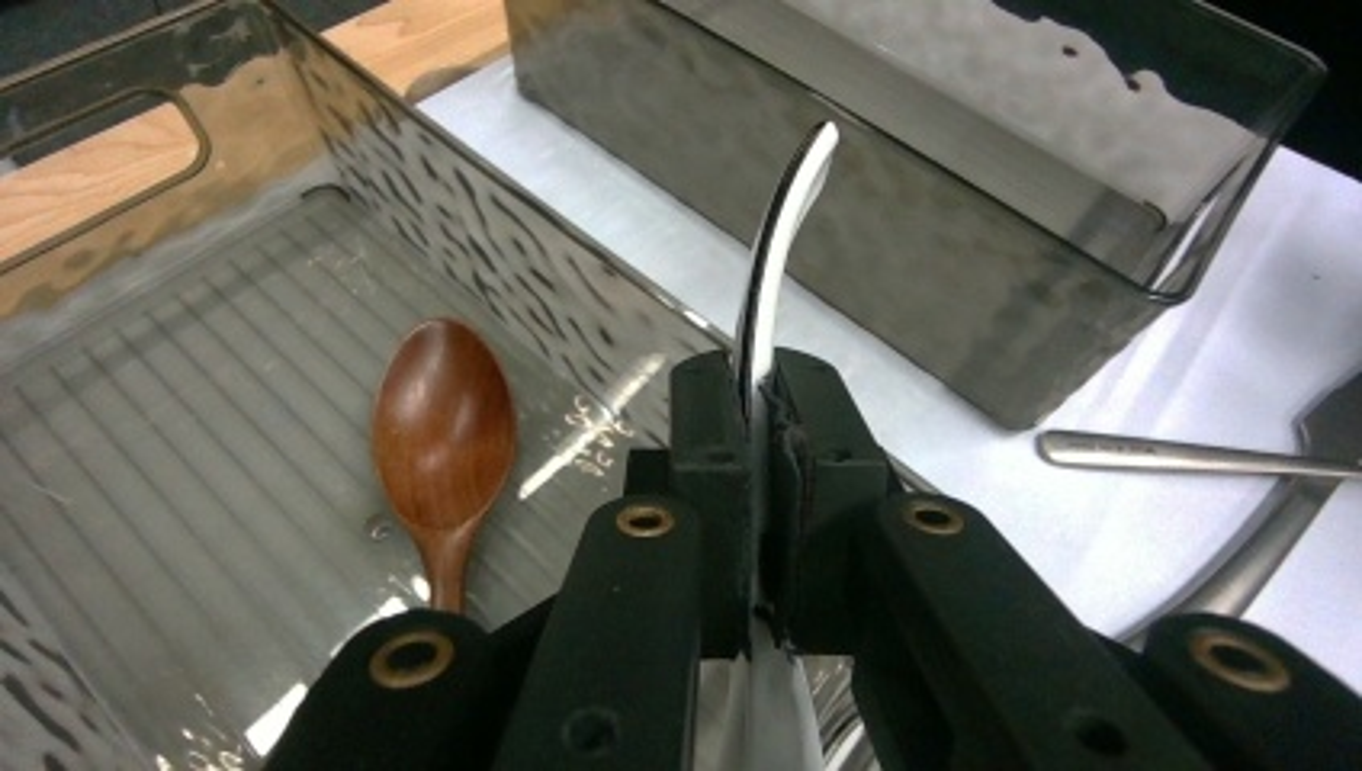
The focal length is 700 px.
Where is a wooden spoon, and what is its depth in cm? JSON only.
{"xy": [441, 406], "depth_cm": 19.9}
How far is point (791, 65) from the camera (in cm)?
33.3
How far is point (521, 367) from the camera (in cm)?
23.6
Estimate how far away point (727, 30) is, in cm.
34.2
